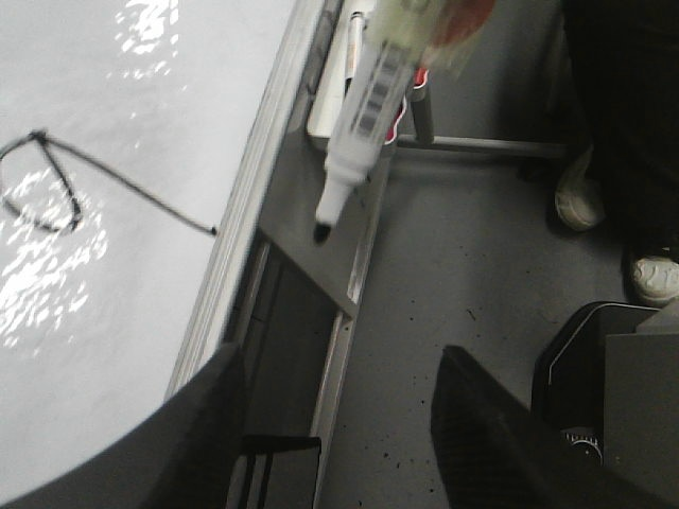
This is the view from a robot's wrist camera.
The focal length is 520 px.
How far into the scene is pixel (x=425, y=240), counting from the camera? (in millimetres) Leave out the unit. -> 1137
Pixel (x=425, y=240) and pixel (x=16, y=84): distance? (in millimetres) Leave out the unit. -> 957
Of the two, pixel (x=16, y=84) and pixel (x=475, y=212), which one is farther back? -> pixel (x=475, y=212)
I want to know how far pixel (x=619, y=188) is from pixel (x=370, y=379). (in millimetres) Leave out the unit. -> 577
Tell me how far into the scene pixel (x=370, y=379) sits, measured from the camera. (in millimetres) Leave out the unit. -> 1051
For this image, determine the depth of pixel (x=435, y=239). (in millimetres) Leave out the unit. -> 1133
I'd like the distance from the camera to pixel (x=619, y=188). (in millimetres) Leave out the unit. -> 911
